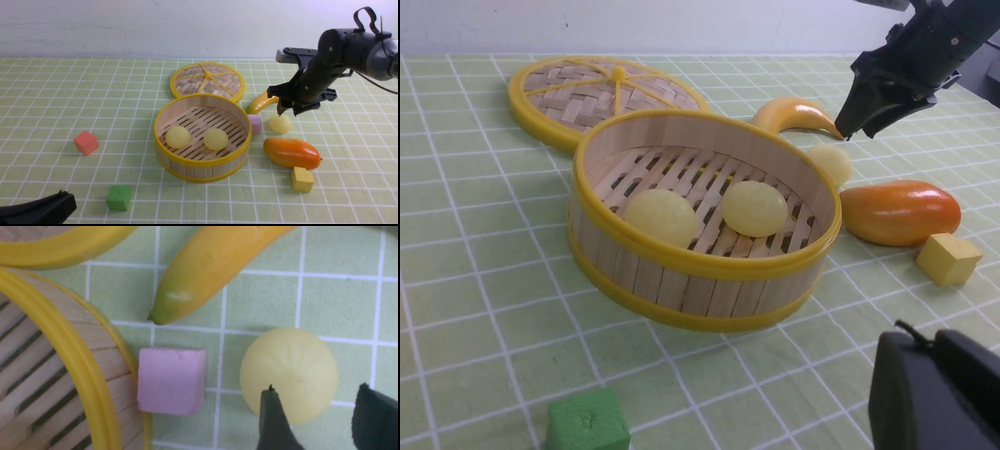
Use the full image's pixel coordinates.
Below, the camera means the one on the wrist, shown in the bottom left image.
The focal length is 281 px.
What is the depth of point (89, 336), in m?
0.151
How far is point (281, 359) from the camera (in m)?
0.156
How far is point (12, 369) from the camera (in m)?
0.182
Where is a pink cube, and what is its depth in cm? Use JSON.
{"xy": [172, 380], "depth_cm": 16.0}
